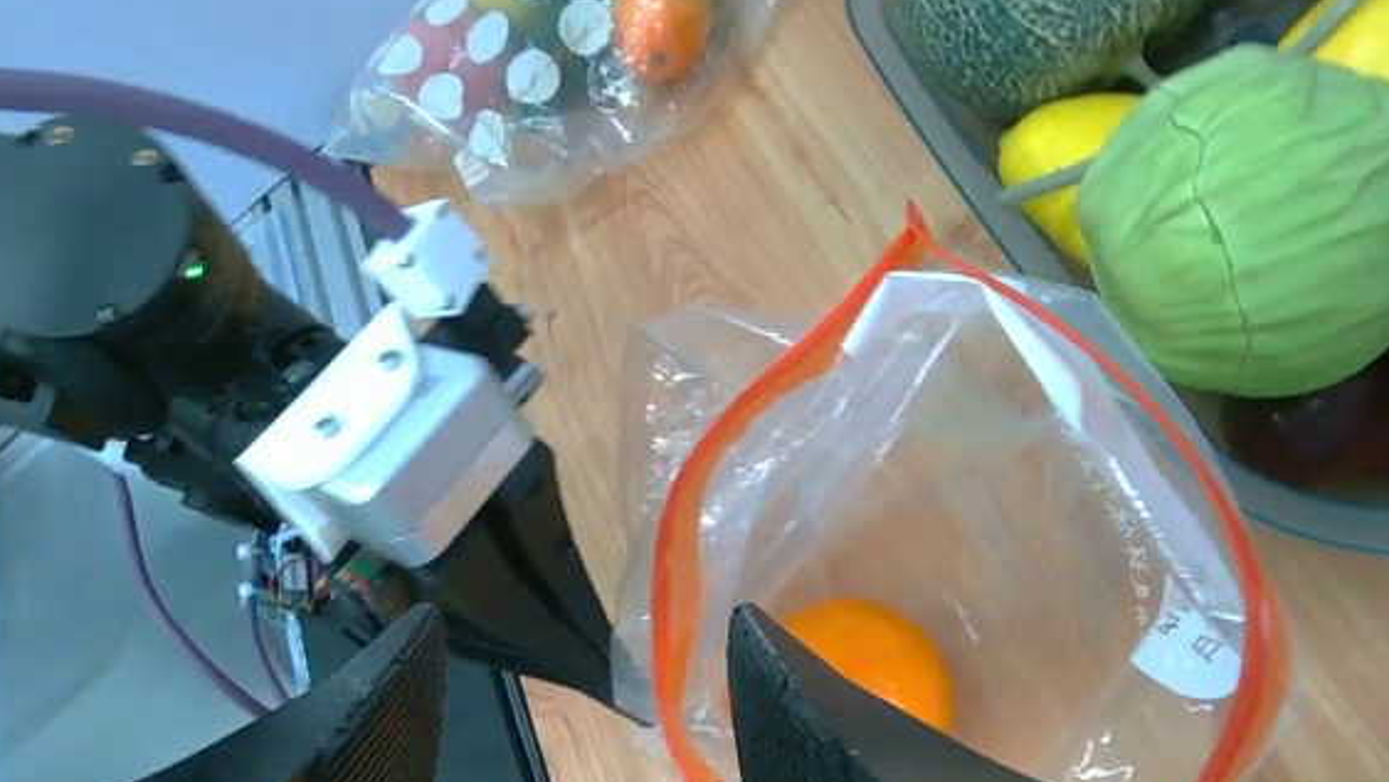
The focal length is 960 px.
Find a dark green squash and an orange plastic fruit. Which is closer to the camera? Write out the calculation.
Dark green squash: at (1027, 6), depth ~ 34.4 cm
Orange plastic fruit: at (659, 20), depth ~ 50.5 cm
Comparison: 34.4 < 50.5
Closer to the camera: dark green squash
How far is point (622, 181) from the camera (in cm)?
55.6
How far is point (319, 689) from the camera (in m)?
0.10
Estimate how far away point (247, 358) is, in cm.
27.0
